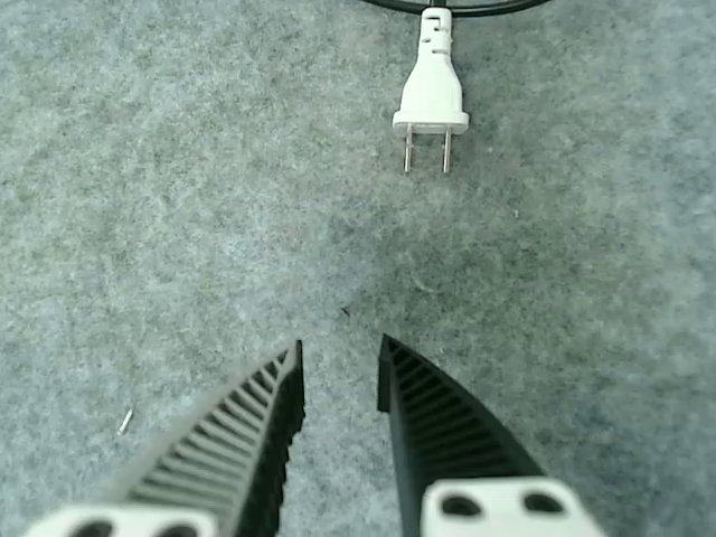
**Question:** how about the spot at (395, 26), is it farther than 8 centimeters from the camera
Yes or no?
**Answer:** Yes

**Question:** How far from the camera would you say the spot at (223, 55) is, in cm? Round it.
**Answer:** Roughly 14 centimeters

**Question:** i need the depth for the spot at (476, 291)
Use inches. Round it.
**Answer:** Roughly 5 inches

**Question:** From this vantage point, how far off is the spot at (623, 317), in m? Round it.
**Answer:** Roughly 0.14 meters

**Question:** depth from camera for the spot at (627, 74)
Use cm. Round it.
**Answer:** Roughly 13 centimeters

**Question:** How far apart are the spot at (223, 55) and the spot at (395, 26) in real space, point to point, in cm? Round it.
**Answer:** Roughly 5 centimeters

